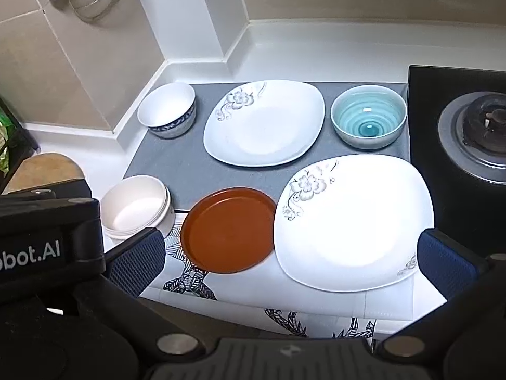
Q1. Which way should the gripper drift, left or right, to steer clear of the teal bowl seen at [368, 115]?
A1. Left

Q2. Assuming grippers parked at each side edge of the image and the closer one picks things up, will the right gripper pick up the teal bowl seen at [368, 115]?
A2. Yes

